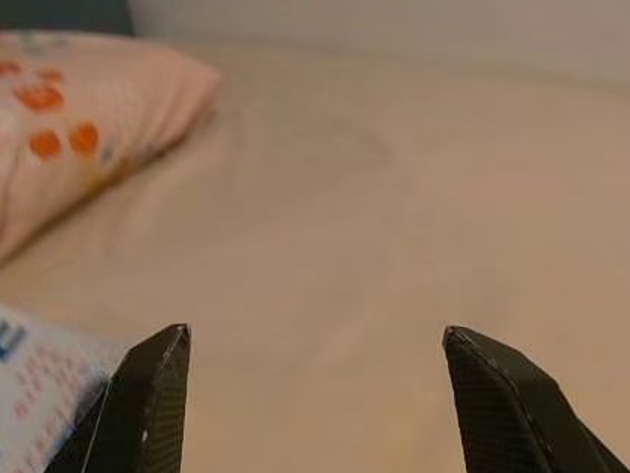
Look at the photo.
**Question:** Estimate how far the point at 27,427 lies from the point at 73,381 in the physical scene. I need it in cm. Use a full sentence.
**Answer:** The Euclidean distance from the point at 73,381 to the point at 27,427 measures 3.5 cm.

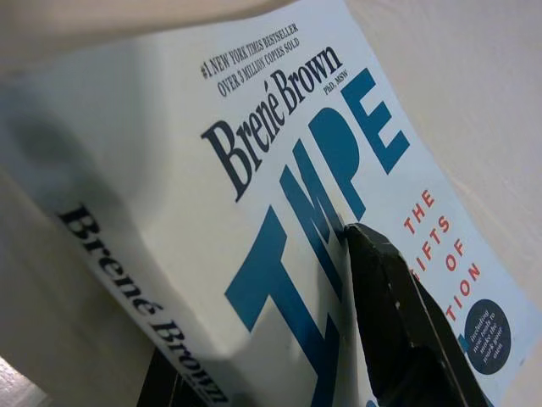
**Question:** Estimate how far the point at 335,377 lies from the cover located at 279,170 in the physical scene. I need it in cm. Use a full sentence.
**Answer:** The Euclidean distance from the cover located at 279,170 to the point at 335,377 measures 5.2 cm.

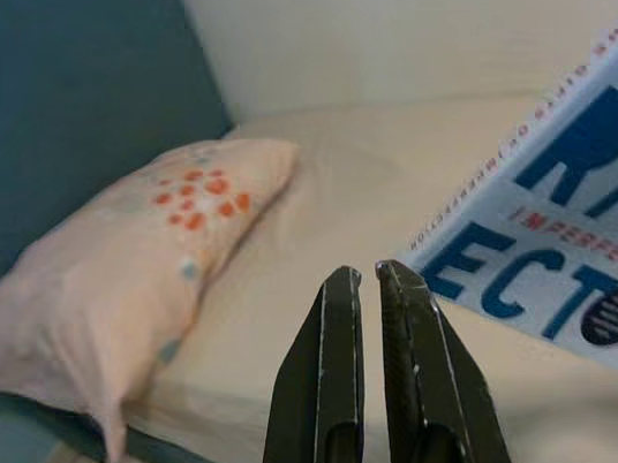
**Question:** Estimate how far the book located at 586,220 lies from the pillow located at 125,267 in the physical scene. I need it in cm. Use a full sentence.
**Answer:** The Euclidean distance from the pillow located at 125,267 to the book located at 586,220 measures 66.4 cm.

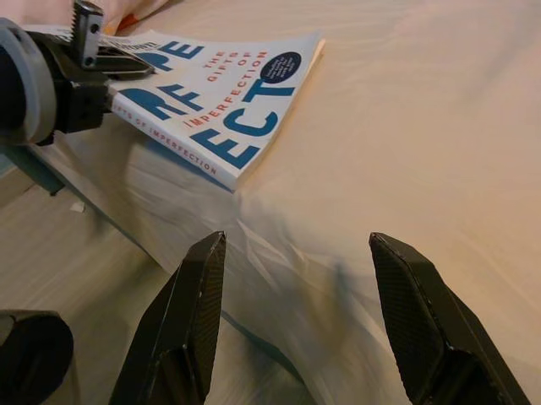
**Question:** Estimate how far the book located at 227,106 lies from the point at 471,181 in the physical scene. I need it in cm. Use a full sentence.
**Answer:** The Euclidean distance from the point at 471,181 to the book located at 227,106 measures 16.6 cm.

